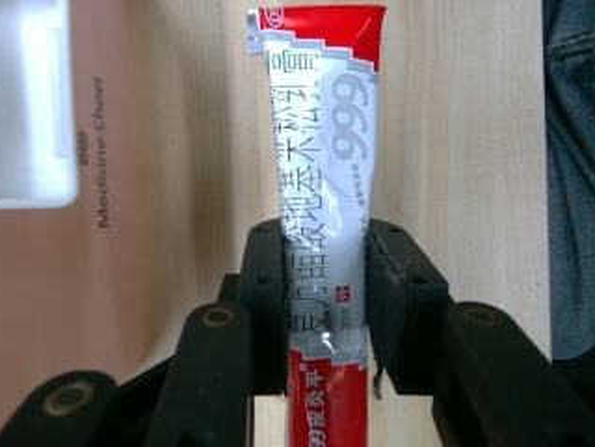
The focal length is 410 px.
**Point column 257, row 99 from point column 415, row 112, distance?
A) 35 mm
B) 70 mm
C) 49 mm**
B

**Estimate the camera's range to point column 257, row 99.
A) 350 mm
B) 180 mm**
B

**What's the camera's distance to point column 90, row 194?
A) 38 mm
B) 73 mm
C) 139 mm
D) 266 mm**
C

**From this vantage point, how far off is point column 140, row 218?
A) 276 mm
B) 625 mm
C) 415 mm
D) 183 mm**
D

**nearer the camera? point column 343, row 295 or point column 415, row 112
A) point column 415, row 112
B) point column 343, row 295**
B

**What's nearer the camera in this picture, point column 460, row 228 or point column 92, row 58?
A) point column 92, row 58
B) point column 460, row 228**
A

**Tell me how far it is between point column 460, row 228 and point column 90, row 194.
A) 149 mm
B) 241 mm
C) 634 mm
D) 391 mm**
A

**So how far is point column 343, row 295 from point column 92, row 58?
A) 461 mm
B) 242 mm
C) 127 mm**
C

